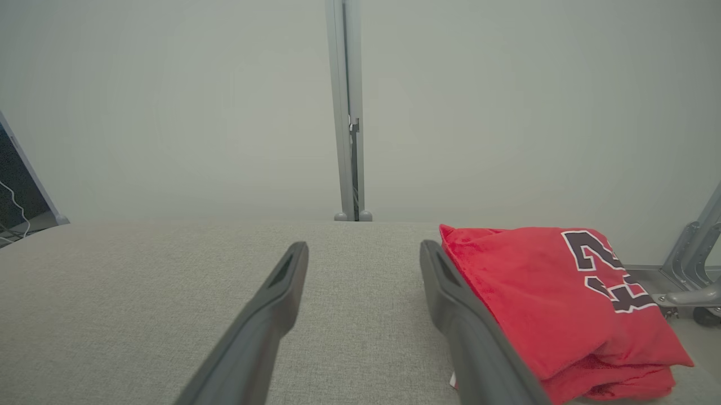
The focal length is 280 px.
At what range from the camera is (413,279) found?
35.6 centimetres

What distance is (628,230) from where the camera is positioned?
754mm

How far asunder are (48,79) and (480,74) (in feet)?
3.728

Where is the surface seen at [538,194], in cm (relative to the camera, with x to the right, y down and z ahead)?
(48.3, -8.0, 74.3)

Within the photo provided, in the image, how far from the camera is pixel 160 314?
315mm

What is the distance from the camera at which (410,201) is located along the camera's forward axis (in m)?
0.804

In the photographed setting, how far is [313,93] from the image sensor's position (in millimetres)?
691

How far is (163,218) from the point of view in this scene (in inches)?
35.44

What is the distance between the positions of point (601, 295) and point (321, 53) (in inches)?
27.12

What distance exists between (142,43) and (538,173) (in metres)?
1.050

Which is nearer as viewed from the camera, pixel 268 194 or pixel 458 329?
pixel 458 329

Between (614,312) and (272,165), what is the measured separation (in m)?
0.761

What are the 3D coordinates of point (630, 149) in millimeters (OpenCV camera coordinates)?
(666, -185, 656)

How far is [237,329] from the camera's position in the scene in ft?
0.234

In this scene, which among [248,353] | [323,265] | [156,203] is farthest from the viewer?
[156,203]

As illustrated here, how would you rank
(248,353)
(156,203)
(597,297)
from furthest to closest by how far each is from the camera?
(156,203), (597,297), (248,353)

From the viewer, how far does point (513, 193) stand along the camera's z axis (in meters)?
0.750

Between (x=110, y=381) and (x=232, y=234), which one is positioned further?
(x=232, y=234)

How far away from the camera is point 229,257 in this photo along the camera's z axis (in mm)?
415

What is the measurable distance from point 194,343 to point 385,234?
0.991 feet

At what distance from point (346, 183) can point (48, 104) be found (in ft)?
2.884

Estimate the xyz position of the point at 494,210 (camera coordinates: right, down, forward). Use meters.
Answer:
(0.380, -0.041, 0.780)

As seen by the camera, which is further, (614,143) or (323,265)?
(614,143)
